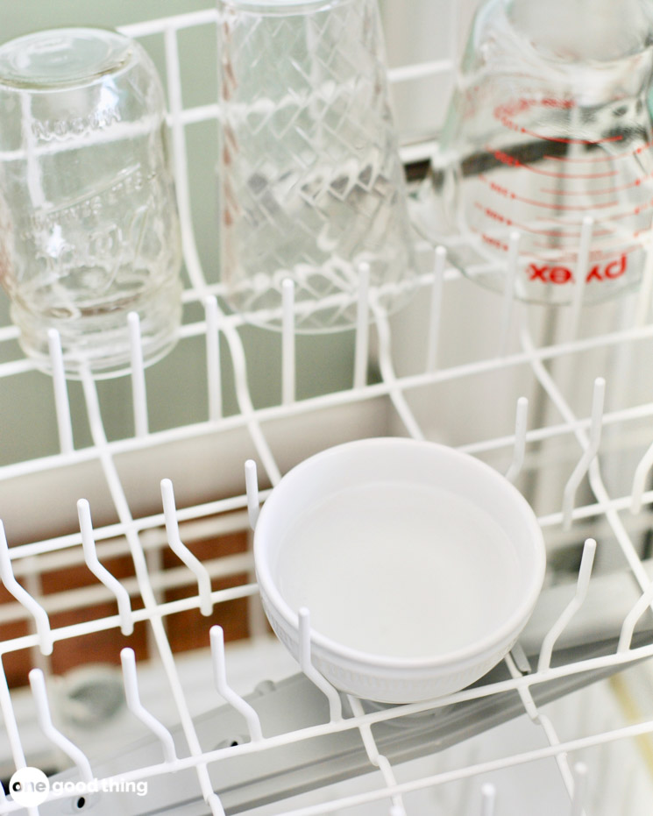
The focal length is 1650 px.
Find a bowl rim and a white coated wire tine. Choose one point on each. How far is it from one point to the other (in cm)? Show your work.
Bowl rim: pixel (390, 660), depth ≈ 58.6 cm
White coated wire tine: pixel (587, 452), depth ≈ 68.1 cm
Gap in the image plane ≈ 11.1 cm
Depth gap = 68.1 - 58.6 = 9.5 cm
Distance = √(gap in the image plane² + depth gap²) = √(11.1² + 9.5²) = 14.6 cm
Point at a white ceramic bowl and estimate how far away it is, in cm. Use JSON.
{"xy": [399, 566], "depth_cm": 67.3}
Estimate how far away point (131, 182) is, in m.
0.70
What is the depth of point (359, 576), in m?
0.67
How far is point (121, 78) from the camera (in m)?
0.68
